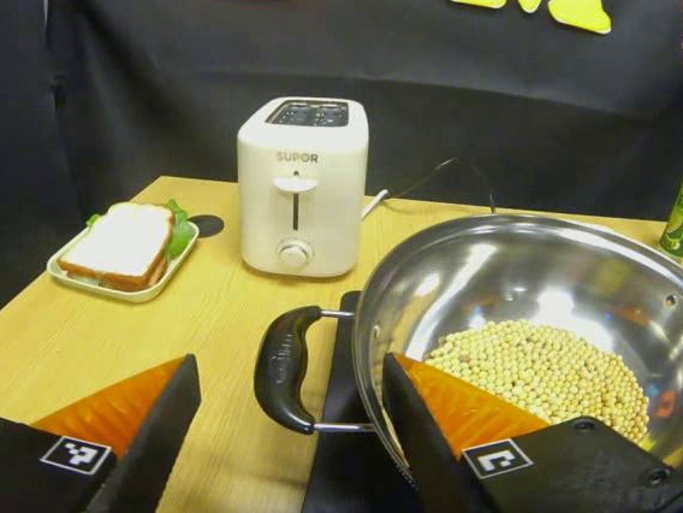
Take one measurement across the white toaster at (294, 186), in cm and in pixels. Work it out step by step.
Real size ≈ 11.1 cm
Opposite edges: (239, 186), (364, 186)
Size in pixels = 364 - 239 = 125 px
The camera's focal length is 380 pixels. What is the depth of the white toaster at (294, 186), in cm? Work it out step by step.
Distance from the camera = focal length · real size / size in pixels = 380 · 11.1 / 125 = 33.7 cm
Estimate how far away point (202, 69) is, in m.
0.579
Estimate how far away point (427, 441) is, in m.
0.086
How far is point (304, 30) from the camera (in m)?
0.555
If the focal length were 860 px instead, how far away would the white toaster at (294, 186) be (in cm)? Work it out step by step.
Distance from the camera = focal length · real size / size in pixels = 860 · 11.1 / 125 = 76.4 cm
